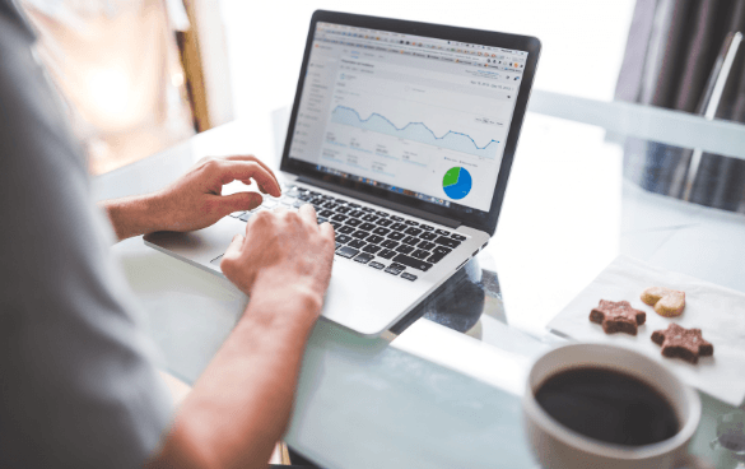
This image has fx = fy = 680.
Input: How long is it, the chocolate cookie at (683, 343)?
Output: approximately 48 mm
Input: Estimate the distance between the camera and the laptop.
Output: approximately 731 mm
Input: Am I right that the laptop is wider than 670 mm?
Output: no
